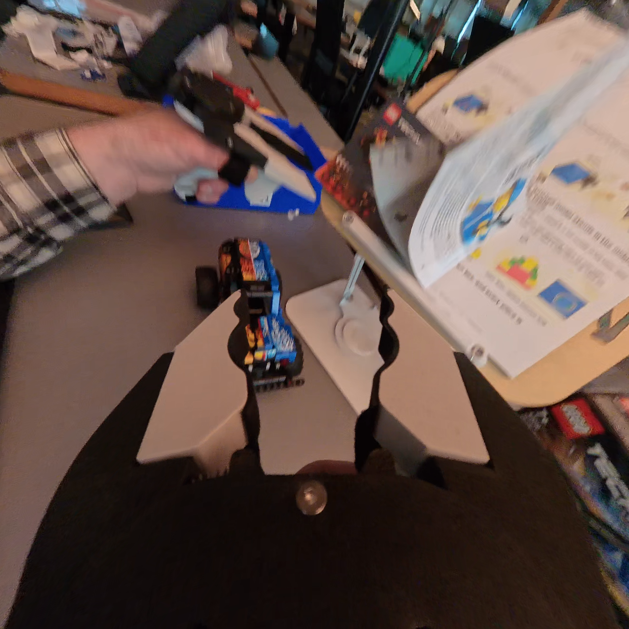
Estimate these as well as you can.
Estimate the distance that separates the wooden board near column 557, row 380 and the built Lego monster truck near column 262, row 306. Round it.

30 centimeters

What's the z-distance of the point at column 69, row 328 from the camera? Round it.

29 centimeters

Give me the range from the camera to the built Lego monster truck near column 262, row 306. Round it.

31 centimeters

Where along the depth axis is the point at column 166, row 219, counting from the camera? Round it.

44 centimeters

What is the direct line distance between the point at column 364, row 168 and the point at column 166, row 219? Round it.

33 centimeters

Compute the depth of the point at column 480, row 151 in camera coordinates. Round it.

19 centimeters

